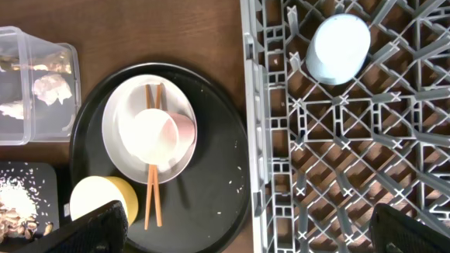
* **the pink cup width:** 8.7 cm
